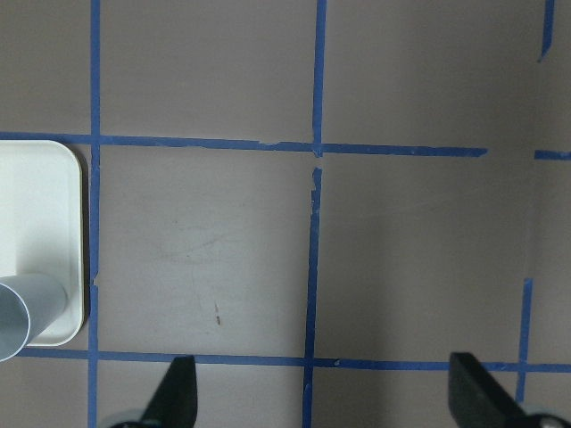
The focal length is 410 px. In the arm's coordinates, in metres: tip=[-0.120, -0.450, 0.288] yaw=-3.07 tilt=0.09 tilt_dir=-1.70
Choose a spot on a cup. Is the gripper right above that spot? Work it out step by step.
Cup: pixel (32, 298)
Spot straight below the gripper: (296, 261)
Offset right in the image ≈ -0.253 m
Offset up in the image ≈ -0.020 m
Image right, in the arm's axes = (cos(yaw), sin(yaw)) = (cos(-3.07), sin(-3.07)) = (-0.997, -0.072)
Image up, in the arm's axes = (-sin(yaw), cos(yaw)) = (0.072, -0.997)
Move = offset right × image right + offset up × image up = -0.253 × (-0.997, -0.072) + (-0.020) × (0.072, -0.997) = (0.251, 0.038) m
Target = tip + move = (-0.120, -0.450) + (0.251, 0.038) = (0.131, -0.412) m
Length of the move = √(0.251² + 0.038²) = 0.254 m
Lined up (within 0.02 m)? 0.254 ≥ 0.02, so no
